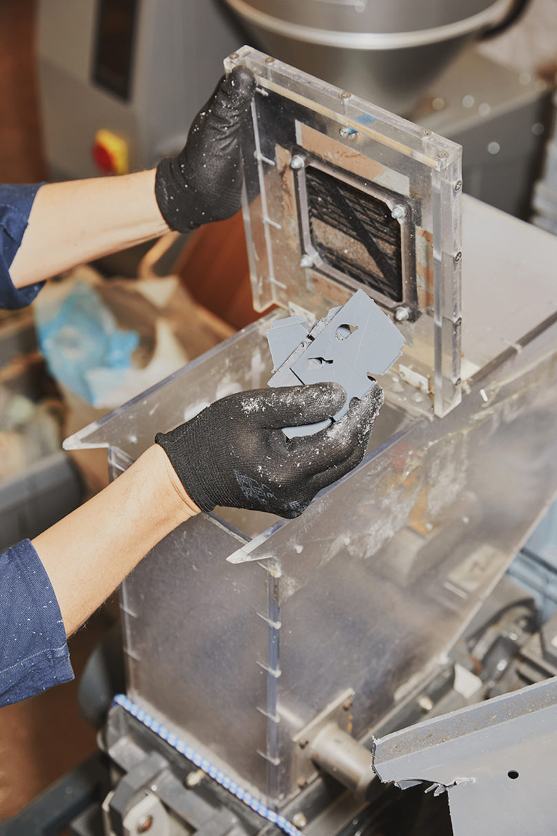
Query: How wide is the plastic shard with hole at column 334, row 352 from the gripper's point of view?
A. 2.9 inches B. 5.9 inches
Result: A. 2.9 inches
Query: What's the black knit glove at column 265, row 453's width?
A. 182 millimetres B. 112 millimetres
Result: B. 112 millimetres
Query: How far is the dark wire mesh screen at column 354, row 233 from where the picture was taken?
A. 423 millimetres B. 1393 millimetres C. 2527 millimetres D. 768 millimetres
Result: B. 1393 millimetres
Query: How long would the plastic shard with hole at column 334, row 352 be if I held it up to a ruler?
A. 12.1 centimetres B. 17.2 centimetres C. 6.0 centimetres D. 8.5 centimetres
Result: A. 12.1 centimetres
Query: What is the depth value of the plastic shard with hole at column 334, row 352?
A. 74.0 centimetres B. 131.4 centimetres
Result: B. 131.4 centimetres
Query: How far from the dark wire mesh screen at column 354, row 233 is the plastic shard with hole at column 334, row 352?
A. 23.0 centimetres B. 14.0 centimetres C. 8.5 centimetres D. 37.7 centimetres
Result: B. 14.0 centimetres
